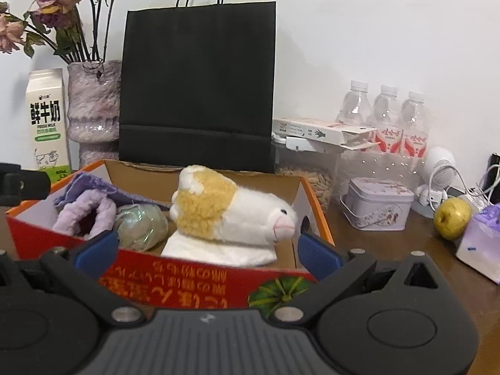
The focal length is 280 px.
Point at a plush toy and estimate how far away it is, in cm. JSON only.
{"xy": [211, 209], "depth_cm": 23.3}
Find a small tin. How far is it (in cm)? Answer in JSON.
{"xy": [372, 204], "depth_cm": 36.3}
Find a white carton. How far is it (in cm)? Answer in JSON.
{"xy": [45, 104], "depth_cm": 43.3}
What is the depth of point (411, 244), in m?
0.326
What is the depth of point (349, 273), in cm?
7.2
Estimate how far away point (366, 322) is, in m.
0.048
